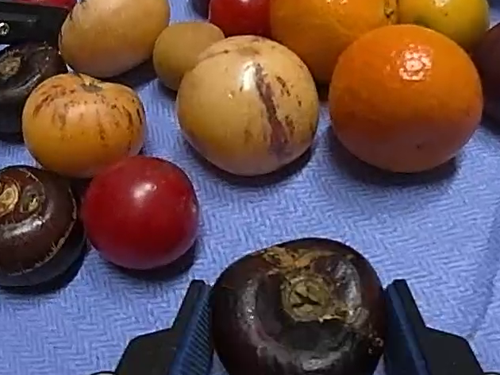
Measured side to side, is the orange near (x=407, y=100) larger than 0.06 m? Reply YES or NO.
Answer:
NO.
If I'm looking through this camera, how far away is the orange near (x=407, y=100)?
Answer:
12.7 cm.
